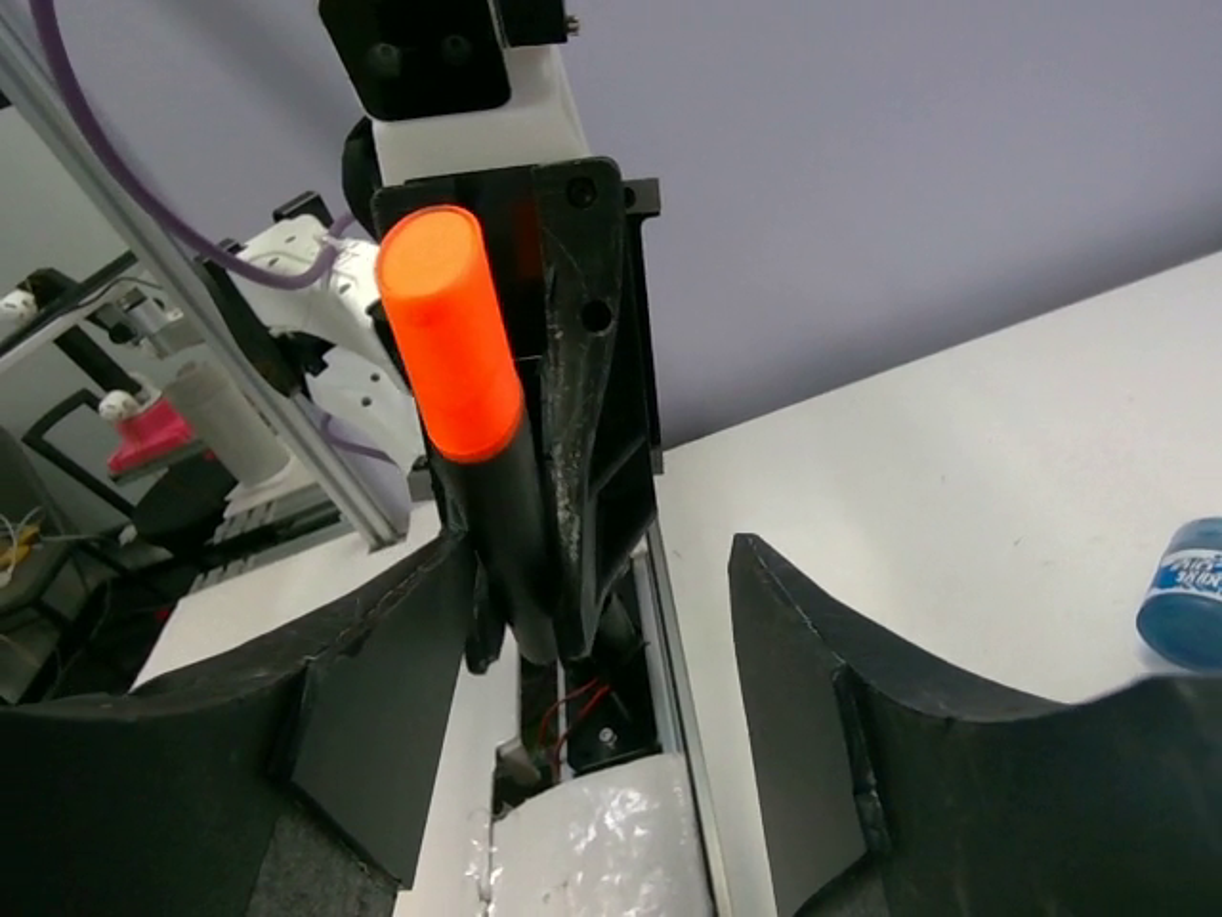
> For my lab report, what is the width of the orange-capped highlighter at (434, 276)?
Just about 16 millimeters.
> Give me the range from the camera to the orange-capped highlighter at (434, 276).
Approximately 115 millimeters.
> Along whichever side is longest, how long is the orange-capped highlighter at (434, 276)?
I'd put the orange-capped highlighter at (434, 276) at 43 millimeters.
